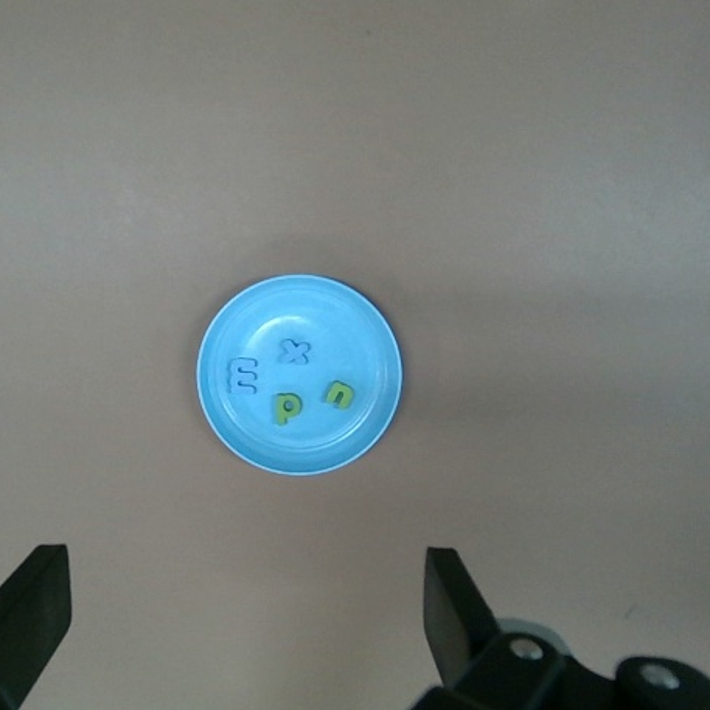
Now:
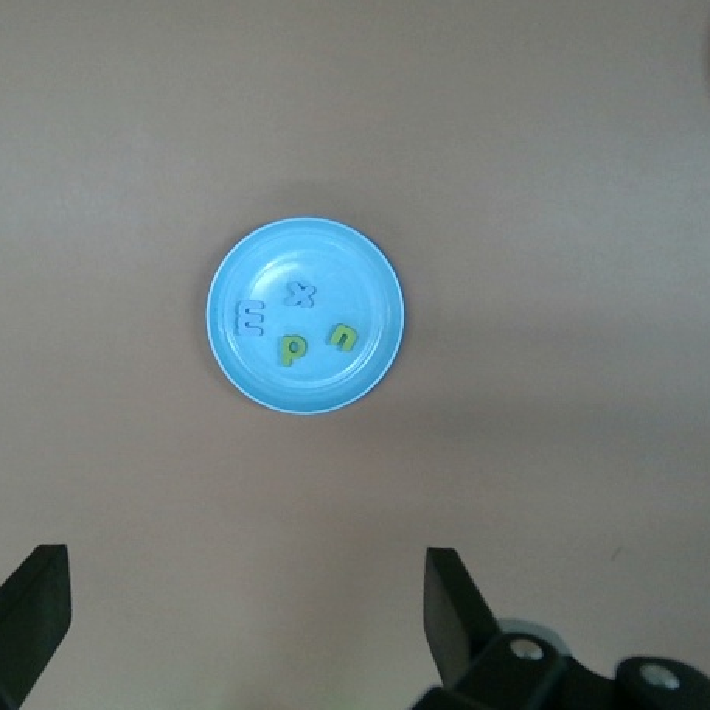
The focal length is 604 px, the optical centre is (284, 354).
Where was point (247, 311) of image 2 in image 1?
[240, 369]
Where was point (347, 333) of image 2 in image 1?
[343, 390]
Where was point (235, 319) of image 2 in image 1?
[227, 377]
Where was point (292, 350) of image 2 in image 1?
[287, 408]
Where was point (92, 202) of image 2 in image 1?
[78, 261]
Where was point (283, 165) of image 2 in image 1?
[273, 219]
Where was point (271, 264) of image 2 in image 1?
[263, 321]
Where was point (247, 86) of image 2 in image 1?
[235, 138]
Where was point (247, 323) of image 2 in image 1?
[240, 382]
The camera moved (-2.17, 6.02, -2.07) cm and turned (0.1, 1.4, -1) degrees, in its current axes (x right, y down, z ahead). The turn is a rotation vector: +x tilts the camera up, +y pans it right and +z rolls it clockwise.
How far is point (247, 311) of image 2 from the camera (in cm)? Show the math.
Same point in image 1: (240, 369)
Lens distortion: small
Without the rotation = (240, 369) rotated by (-0.1, -1.4, 1) degrees = (225, 369)
Disparity in y = 369 - 311 = 58 px
Pixels from centre = 369 - 354 = 15 px
Depth = (focal length × move down - pixels from centre × move ahead) / disparity = (604 × 6.02 - 15 × (-2.07)) / 58 = (3636.08 - (-31.05)) / 58 = 3667.13 / 58 = 63.2 cm
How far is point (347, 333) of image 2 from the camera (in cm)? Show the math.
Same point in image 1: (343, 390)
Lens distortion: small
Without the rotation = (343, 390) rotated by (-0.1, -1.4, 1) degrees = (327, 392)
Disparity in y = 392 - 333 = 59 px
Pixels from centre = 392 - 354 = 38 px
Depth = (focal length × move down - pixels from centre × move ahead) / disparity = (604 × 6.02 - 38 × (-2.07)) / 59 = (3636.08 - (-78.66)) / 59 = 3714.74 / 59 = 63.0 cm
